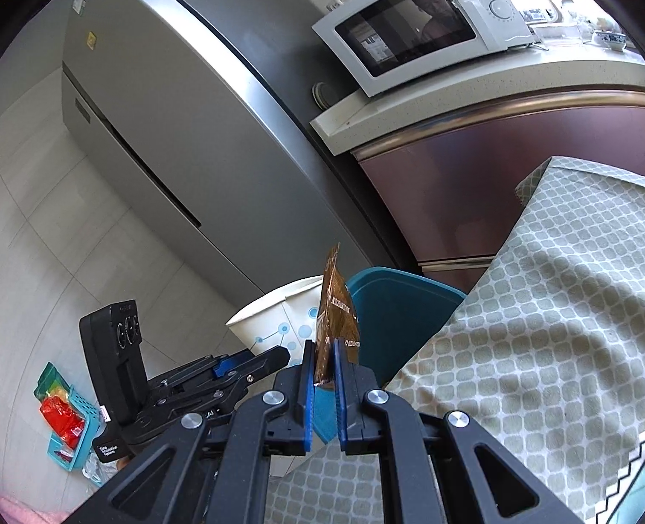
Which is farther out, the bin located at [397, 304] or the gold foil snack wrapper located at [335, 317]?
Answer: bin
Which is farther out, the point at [117, 317] or the green patterned cloth located at [533, 329]?
Answer: point at [117, 317]
Which is farther out, the cup located at [277, 321] or the point at [324, 320]?
Answer: cup located at [277, 321]
